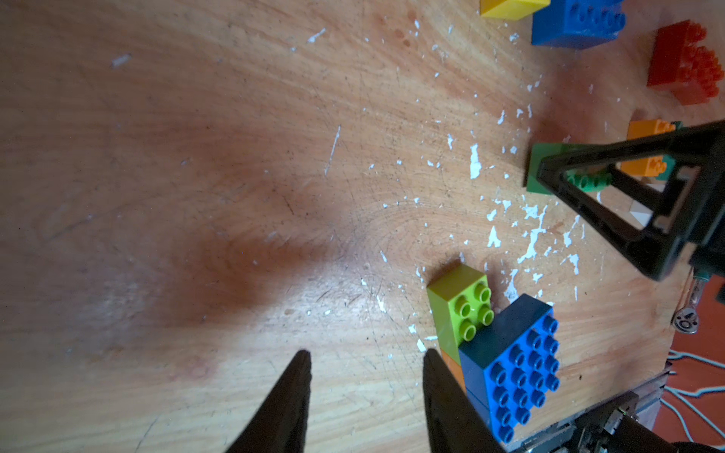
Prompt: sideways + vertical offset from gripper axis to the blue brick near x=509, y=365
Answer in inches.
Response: Right: 3.3 inches; down: 2.0 inches.

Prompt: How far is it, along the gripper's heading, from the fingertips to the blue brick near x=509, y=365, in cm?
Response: 3.5 centimetres.

